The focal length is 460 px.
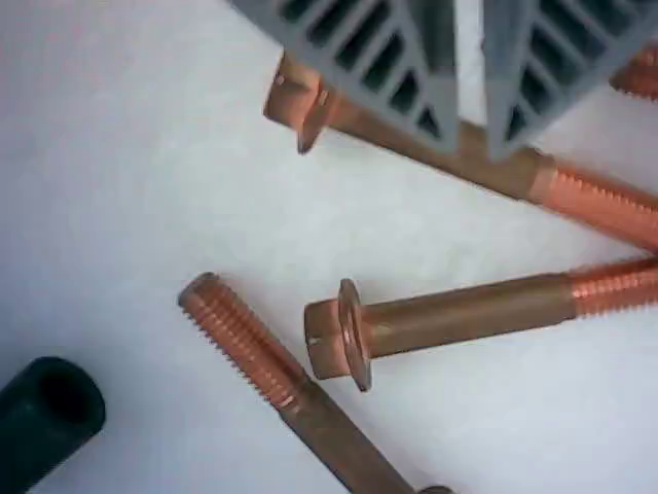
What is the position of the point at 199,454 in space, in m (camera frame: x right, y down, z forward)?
(-0.045, 0.072, 0.162)

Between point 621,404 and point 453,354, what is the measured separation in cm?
5.9

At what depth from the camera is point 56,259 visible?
177mm

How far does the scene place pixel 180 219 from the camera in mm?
176

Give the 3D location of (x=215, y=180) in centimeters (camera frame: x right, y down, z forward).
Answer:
(-4.3, -2.5, 17.5)

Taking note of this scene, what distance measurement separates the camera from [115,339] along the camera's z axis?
0.177 meters

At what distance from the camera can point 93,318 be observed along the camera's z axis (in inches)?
6.97

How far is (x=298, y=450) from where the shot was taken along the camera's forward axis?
161 millimetres

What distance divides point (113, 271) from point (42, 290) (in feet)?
0.092

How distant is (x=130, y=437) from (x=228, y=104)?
0.414 feet

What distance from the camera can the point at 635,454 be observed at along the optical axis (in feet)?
0.509

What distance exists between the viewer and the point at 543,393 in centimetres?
16.6

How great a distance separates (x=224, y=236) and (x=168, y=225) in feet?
0.072

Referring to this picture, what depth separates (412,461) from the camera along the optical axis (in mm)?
158

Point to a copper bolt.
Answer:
(391,124)
